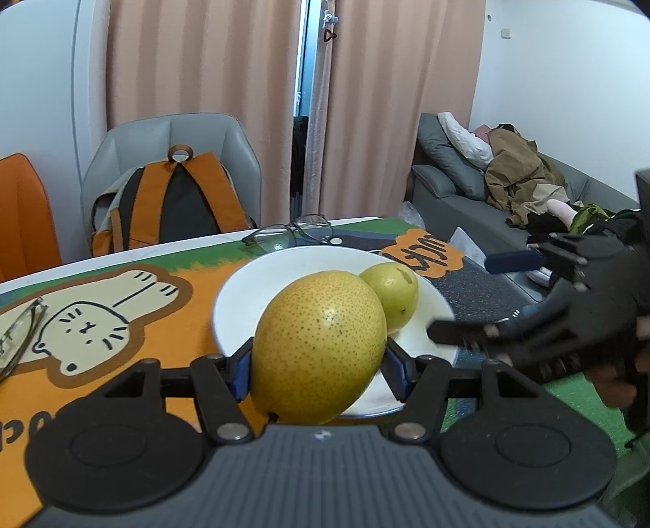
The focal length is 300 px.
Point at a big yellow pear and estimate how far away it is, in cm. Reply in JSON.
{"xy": [317, 345], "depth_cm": 10.8}
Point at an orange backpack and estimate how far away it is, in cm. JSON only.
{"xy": [171, 203], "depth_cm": 56.7}
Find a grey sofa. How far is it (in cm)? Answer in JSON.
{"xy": [459, 187], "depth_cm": 179.7}
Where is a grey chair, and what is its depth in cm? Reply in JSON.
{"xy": [171, 138], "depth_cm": 66.2}
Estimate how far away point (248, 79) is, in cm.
116.2
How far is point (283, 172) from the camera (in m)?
1.493
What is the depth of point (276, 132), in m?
1.365
